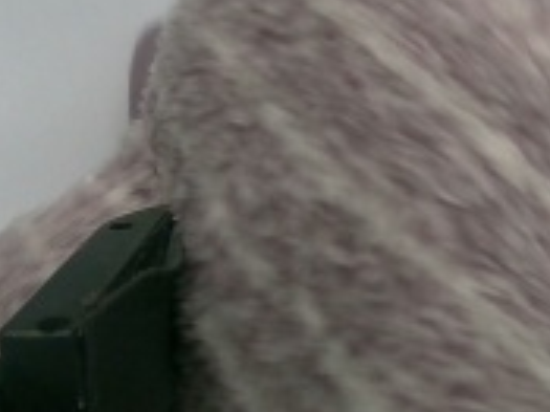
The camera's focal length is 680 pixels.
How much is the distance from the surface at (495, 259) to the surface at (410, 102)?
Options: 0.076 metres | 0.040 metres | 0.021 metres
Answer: 0.021 metres
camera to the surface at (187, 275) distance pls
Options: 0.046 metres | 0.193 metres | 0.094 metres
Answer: 0.094 metres
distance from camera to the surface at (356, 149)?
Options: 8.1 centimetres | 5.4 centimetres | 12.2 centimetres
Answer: 8.1 centimetres
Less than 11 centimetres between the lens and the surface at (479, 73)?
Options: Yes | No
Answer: Yes
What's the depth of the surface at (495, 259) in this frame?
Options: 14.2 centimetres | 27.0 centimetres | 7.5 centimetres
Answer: 7.5 centimetres
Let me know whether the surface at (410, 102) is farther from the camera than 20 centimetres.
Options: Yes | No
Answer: No
